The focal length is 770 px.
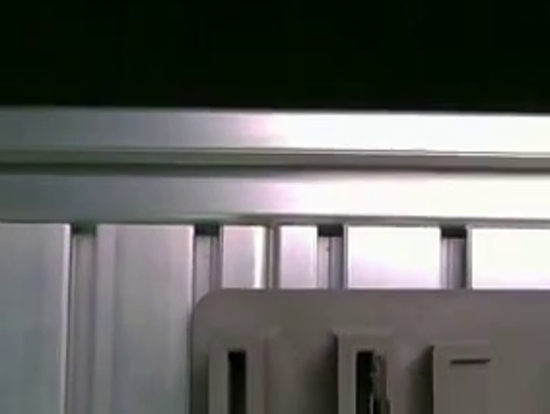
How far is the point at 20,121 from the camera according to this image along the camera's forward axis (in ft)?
0.844

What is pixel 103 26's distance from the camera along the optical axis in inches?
42.32

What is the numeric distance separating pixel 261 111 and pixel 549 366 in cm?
11.9

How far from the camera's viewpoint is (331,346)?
0.234m

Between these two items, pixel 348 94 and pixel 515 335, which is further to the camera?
pixel 348 94

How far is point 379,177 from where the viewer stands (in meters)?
0.249

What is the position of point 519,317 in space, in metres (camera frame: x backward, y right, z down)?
(-0.232, 0.076, 0.034)

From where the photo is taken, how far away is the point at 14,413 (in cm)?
24.1

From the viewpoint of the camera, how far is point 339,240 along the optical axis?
248 millimetres

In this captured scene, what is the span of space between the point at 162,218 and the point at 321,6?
0.872m

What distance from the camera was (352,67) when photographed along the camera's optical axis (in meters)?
1.056

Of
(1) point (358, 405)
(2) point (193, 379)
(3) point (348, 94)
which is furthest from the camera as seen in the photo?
(3) point (348, 94)

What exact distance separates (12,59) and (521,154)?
3.071 ft

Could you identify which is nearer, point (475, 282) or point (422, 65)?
point (475, 282)

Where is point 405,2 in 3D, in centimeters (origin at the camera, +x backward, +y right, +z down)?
(-107.3, 17.7, -27.3)

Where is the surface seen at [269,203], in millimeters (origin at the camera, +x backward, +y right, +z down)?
(-249, -2, -1)

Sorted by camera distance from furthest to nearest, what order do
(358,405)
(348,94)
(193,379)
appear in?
1. (348,94)
2. (193,379)
3. (358,405)

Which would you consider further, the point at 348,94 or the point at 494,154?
the point at 348,94

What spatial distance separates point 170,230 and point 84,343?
45mm

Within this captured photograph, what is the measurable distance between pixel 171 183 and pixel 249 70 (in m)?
0.822

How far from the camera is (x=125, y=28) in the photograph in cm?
107.3

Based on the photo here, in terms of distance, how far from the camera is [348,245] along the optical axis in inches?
9.66

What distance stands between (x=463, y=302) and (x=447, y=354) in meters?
0.021
